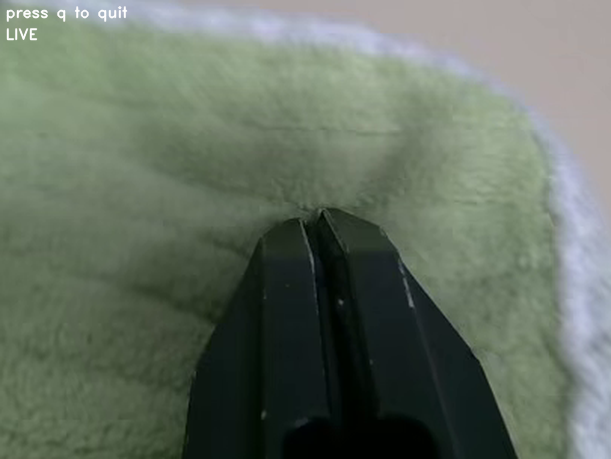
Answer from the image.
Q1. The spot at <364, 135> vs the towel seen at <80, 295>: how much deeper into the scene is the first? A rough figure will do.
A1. The spot at <364, 135> sits 1 inch further back.

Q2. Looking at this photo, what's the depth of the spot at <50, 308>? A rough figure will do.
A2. Somewhere near 3 inches.

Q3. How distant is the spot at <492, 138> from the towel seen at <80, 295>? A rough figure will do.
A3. About 3 inches.

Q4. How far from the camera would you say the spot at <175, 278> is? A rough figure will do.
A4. It's roughly 4 inches from the lens.

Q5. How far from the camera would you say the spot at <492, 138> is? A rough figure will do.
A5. Estimated at 4 inches.

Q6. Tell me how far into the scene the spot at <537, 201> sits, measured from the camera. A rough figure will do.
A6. I'd say 4 inches.

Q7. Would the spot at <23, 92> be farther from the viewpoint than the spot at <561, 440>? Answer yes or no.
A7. Yes

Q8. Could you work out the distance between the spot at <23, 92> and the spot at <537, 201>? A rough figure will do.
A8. About 4 inches apart.

